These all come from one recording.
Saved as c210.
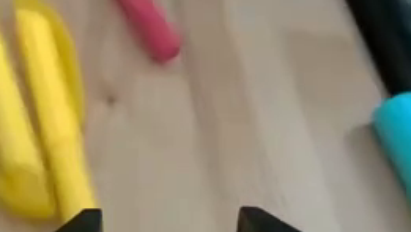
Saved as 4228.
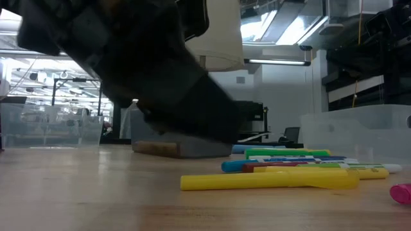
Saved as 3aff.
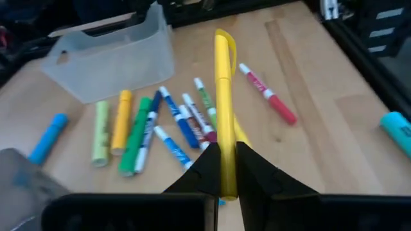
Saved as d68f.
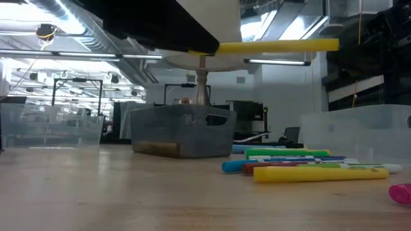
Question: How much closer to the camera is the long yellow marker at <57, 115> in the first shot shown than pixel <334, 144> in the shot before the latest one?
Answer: 2.9 in.

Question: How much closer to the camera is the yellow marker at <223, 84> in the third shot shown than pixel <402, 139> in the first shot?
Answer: 2.7 in.

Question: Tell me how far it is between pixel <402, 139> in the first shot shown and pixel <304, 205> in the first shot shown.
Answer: 1.8 in.

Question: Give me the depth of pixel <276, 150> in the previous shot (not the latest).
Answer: 9.1 in.

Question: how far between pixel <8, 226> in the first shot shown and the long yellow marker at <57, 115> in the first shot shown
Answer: 1.4 in.

